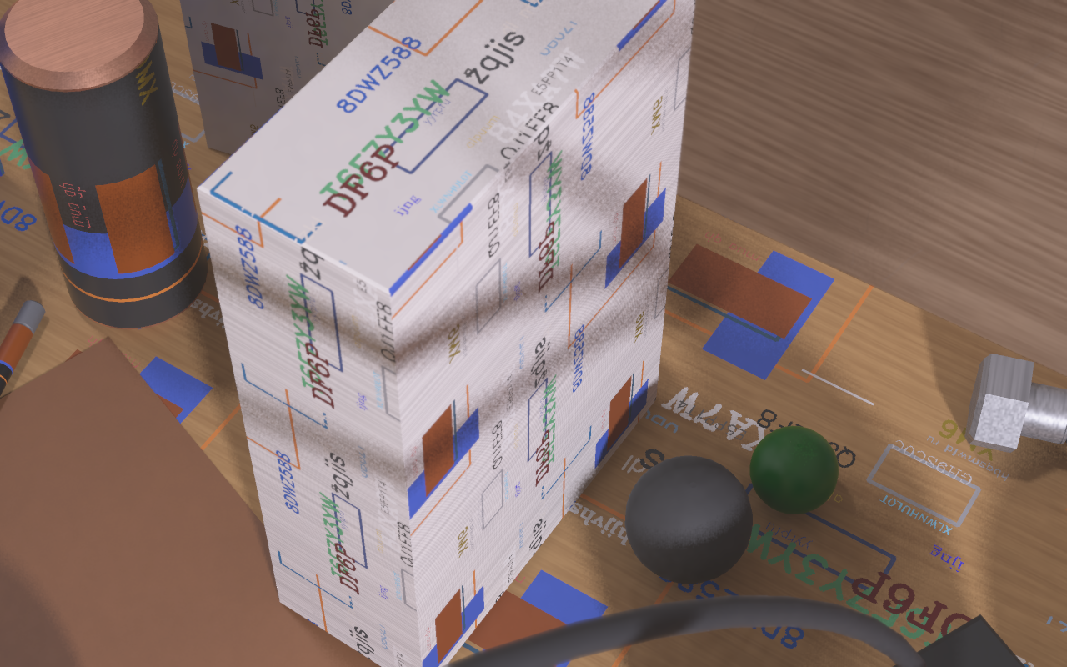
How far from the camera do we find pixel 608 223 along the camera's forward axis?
565mm

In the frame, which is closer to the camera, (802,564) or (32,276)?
(802,564)

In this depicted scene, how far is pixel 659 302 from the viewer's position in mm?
645

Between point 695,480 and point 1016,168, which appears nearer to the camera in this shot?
point 695,480

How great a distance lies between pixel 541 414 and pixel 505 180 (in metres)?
0.13

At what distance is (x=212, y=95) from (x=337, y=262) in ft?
0.99

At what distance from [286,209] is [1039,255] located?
1.31 metres

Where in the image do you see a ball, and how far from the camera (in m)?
(793, 469), 0.646 m

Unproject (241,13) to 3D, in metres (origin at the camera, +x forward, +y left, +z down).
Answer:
(0.701, 0.107, -0.117)

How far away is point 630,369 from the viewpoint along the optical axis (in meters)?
0.65

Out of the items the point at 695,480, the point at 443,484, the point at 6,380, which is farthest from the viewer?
the point at 6,380

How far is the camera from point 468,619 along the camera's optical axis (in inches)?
24.70

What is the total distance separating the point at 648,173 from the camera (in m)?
0.57

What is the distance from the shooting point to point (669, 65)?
0.55 meters

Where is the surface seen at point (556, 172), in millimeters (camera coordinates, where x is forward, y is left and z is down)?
(512, -6, -43)

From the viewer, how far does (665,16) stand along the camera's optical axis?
20.75 inches

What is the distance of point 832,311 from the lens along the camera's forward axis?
72.3 cm

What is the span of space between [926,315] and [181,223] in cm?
27.9
